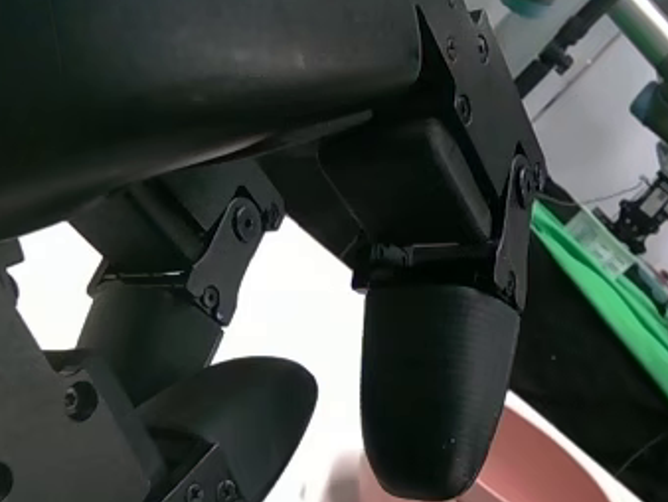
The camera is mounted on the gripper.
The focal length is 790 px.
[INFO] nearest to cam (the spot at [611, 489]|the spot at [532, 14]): the spot at [611, 489]
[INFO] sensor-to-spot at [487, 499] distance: 1.0 feet
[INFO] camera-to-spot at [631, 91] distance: 6.5 feet
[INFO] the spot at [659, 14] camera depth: 4.4 feet
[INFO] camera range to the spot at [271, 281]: 1.7 feet
